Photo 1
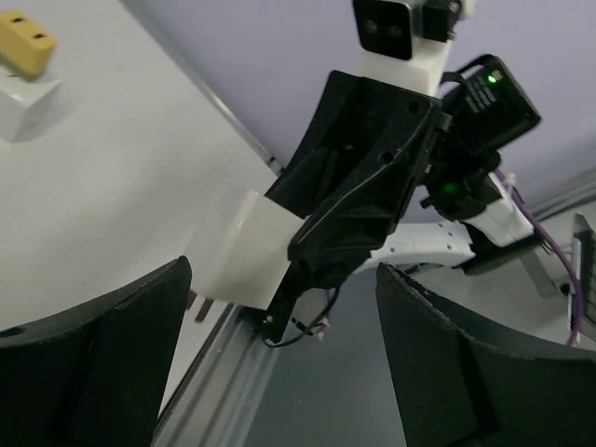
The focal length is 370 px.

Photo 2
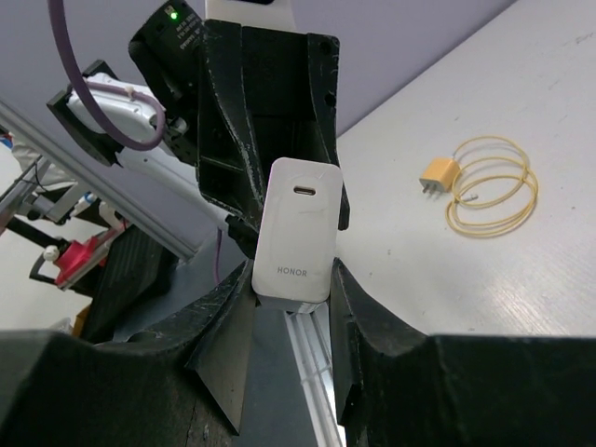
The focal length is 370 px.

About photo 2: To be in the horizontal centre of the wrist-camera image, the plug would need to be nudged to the left.
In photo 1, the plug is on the left.
